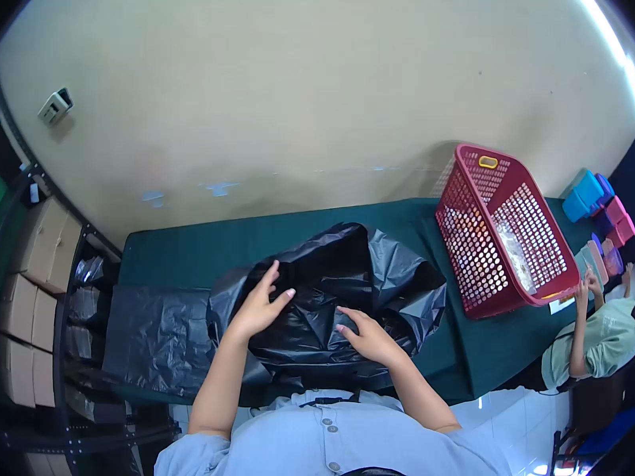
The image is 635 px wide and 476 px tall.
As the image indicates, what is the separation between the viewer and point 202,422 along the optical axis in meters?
0.292

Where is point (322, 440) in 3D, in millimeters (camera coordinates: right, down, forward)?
(7, 249, 223)

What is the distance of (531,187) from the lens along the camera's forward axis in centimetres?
66.7

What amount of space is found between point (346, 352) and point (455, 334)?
1.390ft

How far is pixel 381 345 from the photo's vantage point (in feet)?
1.319

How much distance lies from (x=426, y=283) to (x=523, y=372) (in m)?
0.797

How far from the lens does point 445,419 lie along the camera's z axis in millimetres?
320

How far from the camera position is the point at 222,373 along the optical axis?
32.9 cm

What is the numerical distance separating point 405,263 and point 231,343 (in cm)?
40.7

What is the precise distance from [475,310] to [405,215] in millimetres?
446

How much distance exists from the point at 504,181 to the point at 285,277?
0.964 metres

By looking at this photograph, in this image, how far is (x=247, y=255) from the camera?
31.74 inches

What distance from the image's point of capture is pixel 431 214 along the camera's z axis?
88.7 centimetres

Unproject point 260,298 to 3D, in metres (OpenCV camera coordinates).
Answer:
(-0.099, 0.106, 0.408)

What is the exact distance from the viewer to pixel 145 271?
730 mm

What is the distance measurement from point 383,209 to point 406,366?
2.121ft

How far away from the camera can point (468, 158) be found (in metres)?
0.717

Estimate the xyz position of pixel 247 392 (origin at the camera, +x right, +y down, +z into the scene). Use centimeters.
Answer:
(-19.9, 43.5, 56.6)
